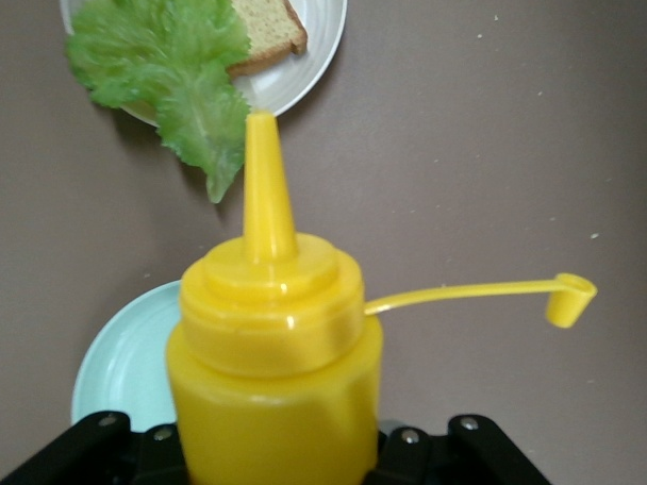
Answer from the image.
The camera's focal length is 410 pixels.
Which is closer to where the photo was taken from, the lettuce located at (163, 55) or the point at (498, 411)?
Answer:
lettuce located at (163, 55)
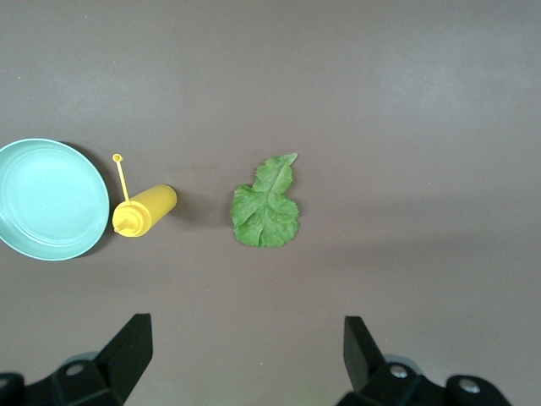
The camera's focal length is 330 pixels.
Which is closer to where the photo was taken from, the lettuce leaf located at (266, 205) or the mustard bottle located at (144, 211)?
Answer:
mustard bottle
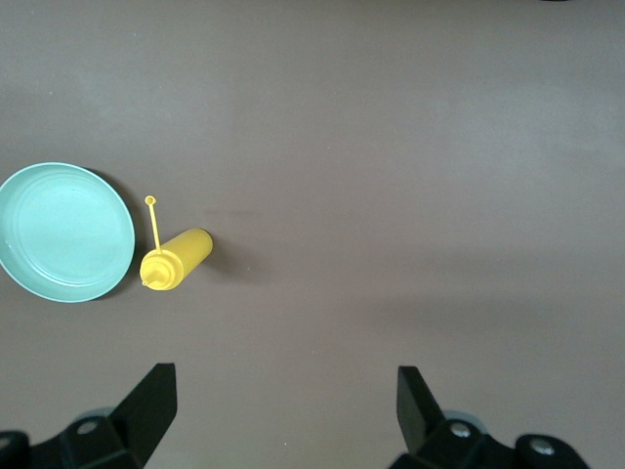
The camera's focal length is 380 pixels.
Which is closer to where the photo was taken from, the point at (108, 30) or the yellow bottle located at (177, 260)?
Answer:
yellow bottle located at (177, 260)
